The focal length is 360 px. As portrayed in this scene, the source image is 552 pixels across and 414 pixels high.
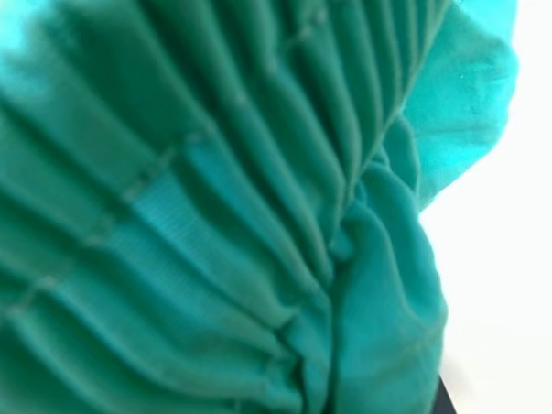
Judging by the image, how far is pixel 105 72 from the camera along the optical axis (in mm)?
80

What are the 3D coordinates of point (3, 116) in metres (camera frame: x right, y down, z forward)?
(-0.058, -0.019, 0.074)

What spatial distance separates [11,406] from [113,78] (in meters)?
0.076

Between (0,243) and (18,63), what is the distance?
0.039 meters

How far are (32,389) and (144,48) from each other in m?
0.081

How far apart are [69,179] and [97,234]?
14 millimetres

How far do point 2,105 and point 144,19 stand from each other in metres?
0.035

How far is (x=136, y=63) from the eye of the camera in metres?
0.081

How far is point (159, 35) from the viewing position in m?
0.083

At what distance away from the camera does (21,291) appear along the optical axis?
3.14 inches

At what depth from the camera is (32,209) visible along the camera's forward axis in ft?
0.261

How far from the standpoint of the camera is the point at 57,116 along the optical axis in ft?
0.256

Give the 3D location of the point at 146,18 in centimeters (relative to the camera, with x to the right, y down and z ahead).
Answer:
(-2.9, -4.2, 7.9)

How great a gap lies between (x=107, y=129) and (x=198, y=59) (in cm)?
2.7

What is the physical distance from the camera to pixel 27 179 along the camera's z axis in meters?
0.078

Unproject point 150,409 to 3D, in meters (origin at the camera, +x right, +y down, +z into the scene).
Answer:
(-0.030, 0.049, 0.086)

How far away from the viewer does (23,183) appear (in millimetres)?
78

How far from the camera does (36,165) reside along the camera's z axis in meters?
0.078
